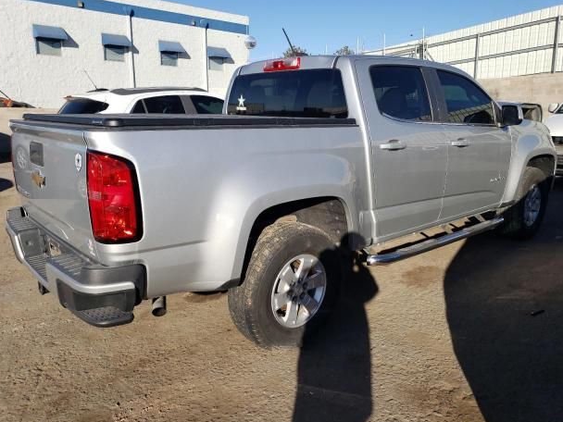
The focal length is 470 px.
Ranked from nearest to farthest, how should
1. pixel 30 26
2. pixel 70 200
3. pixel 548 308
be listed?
1. pixel 70 200
2. pixel 548 308
3. pixel 30 26

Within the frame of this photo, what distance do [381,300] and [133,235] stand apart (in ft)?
7.89

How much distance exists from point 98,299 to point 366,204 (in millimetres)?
1930

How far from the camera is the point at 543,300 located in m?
3.96

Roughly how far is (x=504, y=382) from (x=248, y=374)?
156cm

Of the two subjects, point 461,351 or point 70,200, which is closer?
point 70,200

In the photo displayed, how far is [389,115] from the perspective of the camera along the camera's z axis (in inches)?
143

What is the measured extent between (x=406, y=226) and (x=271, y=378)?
5.52 feet

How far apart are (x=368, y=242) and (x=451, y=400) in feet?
4.09

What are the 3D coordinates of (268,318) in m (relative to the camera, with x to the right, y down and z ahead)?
(-0.09, 0.69, 3.02)

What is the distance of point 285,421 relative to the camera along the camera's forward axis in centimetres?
256

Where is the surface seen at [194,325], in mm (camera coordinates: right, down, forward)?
(-672, 887, 3657)

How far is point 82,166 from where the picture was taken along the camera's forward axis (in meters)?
2.39

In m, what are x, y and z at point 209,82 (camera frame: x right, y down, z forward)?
(-3.61, -6.45, 23.56)

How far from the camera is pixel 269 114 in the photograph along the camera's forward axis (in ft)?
13.5

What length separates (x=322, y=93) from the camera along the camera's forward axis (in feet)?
12.1

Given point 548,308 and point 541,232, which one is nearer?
point 548,308

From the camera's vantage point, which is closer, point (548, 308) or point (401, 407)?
point (401, 407)

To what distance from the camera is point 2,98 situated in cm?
1712

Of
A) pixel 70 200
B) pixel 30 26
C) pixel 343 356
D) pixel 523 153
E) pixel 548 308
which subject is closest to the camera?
pixel 70 200

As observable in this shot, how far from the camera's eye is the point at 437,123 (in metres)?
3.99

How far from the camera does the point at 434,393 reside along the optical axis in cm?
276

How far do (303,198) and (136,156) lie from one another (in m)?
1.11
